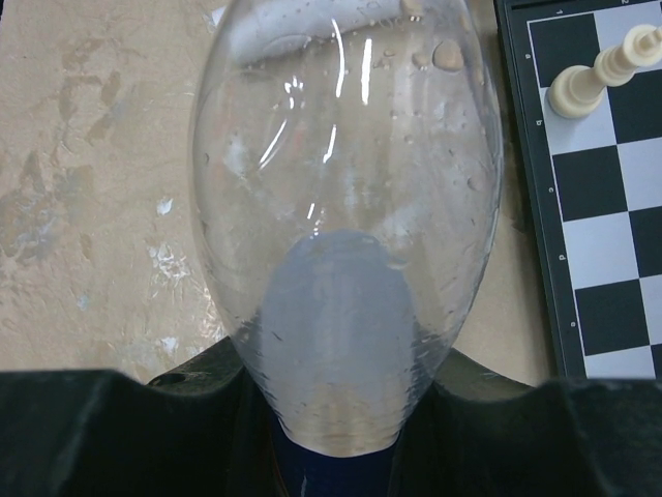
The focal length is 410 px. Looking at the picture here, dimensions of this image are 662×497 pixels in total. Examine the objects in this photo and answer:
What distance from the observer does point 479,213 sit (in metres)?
0.229

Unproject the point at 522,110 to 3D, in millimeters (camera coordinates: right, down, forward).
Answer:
(96, -75, 211)

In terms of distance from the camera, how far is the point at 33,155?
0.738ft

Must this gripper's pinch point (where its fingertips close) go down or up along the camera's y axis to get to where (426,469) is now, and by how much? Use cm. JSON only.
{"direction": "down", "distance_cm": 2.0}

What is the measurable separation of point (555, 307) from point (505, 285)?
2.9 cm

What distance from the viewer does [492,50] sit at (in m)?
0.229

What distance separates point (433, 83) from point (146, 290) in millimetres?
199

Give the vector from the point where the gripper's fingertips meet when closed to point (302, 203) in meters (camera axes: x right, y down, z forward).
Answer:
(-0.019, -0.046, 0.076)

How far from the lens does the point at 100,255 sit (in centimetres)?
22.6

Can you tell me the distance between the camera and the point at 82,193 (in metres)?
0.225

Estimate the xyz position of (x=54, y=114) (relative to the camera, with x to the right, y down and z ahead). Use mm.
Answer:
(-160, -79, 225)

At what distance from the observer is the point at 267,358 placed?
0.095 m

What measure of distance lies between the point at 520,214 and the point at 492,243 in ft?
0.076

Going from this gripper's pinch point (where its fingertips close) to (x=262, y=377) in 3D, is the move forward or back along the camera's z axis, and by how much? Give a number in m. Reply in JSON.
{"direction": "back", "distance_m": 0.060}

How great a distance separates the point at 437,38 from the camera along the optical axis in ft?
0.746

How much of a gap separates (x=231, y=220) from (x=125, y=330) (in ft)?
0.282

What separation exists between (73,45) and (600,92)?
0.279m

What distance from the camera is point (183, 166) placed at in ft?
0.744

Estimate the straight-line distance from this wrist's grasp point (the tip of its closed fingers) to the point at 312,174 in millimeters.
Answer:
98

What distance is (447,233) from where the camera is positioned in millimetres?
227

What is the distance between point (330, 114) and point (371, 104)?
0.024 meters

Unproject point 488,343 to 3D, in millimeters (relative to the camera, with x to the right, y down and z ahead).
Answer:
(85, 50, 230)
